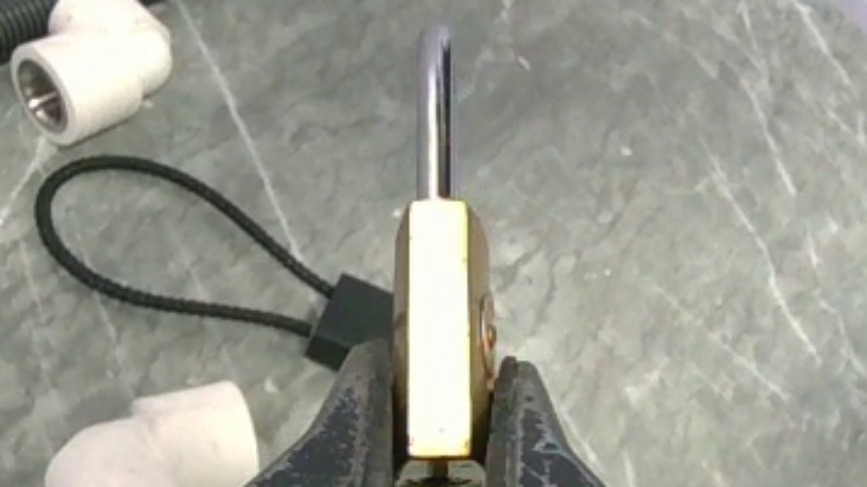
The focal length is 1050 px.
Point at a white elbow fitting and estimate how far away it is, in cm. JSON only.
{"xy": [88, 69], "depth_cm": 36.7}
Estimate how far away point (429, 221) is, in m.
0.128
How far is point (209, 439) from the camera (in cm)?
30.4
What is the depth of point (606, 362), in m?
0.429
